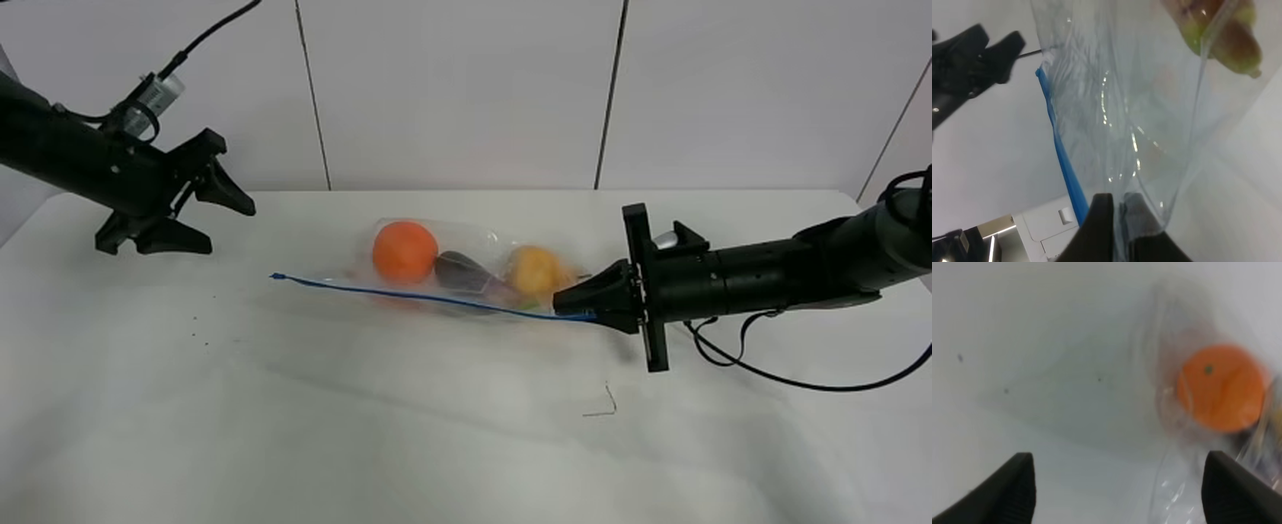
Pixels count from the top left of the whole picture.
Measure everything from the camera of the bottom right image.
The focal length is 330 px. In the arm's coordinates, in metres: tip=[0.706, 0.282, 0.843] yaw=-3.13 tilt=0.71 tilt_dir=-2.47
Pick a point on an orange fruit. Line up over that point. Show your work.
Orange fruit: pixel (1221, 387)
Going straight down, the gripper lands at: (1042, 451)
Error right in the picture ≈ 0.115 m
Error up in the picture ≈ 0.036 m
Picture right, in the arm's axes = (cos(yaw), sin(yaw)) = (cos(-3.13), sin(-3.13)) = (-1.000, -0.012)
Picture up, in the arm's axes = (-sin(yaw), cos(yaw)) = (0.012, -1.000)
Move = error right * picture right + error up * picture up = 0.115 * (-1.000, -0.012) + 0.036 * (0.012, -1.000) = (-0.115, -0.037) m
Goal = tip + move = (0.706, 0.282) + (-0.115, -0.037) = (0.591, 0.245) m
Length of the move = sqrt((-0.115)^2 + (-0.037)^2) = 0.121 m
Already lined up (within 0.02 m)? 0.121 >= 0.02, so no
